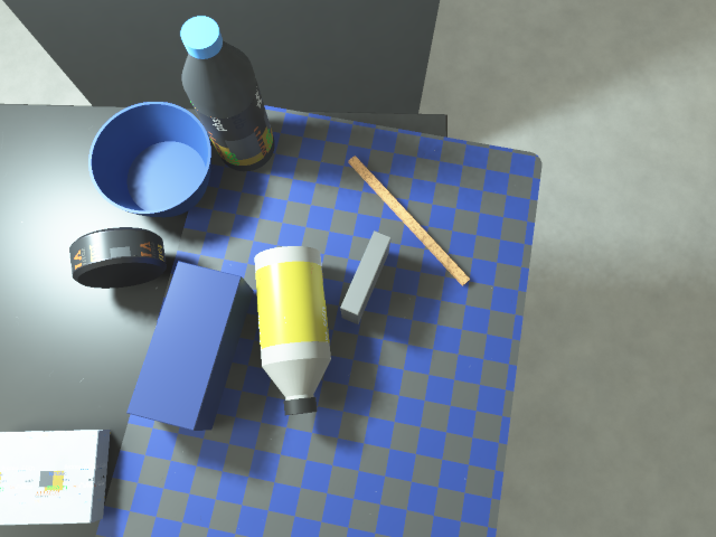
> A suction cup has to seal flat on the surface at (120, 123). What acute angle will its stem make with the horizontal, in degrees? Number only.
13
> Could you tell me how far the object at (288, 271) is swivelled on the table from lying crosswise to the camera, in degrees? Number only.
84
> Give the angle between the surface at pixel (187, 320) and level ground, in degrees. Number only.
0
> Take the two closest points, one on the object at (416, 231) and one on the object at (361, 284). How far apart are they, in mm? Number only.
35
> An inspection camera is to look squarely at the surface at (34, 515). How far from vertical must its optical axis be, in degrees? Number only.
0
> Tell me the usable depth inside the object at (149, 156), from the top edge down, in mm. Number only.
52
